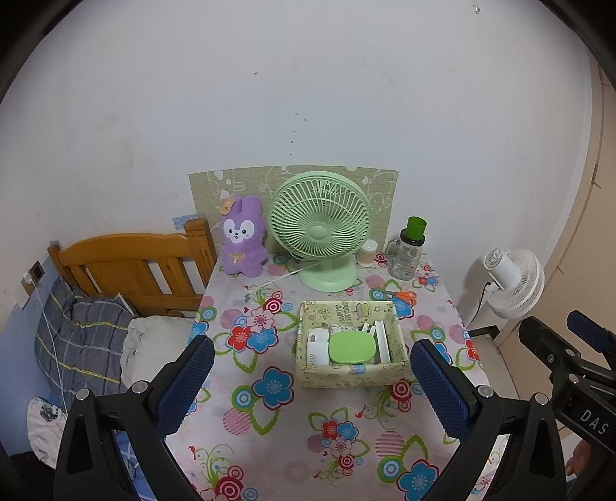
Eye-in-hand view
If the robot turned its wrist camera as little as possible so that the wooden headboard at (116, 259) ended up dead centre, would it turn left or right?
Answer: left
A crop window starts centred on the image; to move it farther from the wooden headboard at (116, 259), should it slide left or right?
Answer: right
